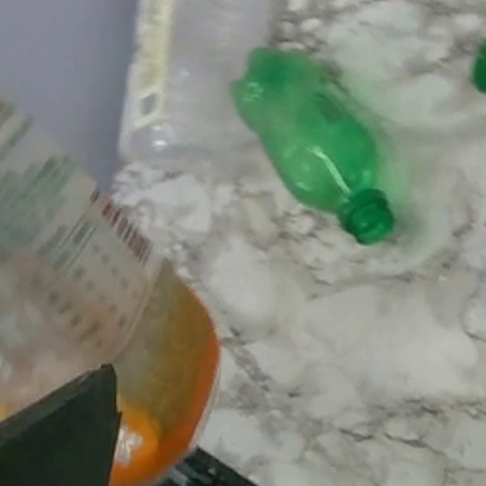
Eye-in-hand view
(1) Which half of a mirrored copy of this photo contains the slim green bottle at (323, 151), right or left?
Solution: Left.
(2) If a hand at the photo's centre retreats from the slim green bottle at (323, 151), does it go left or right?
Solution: Left.
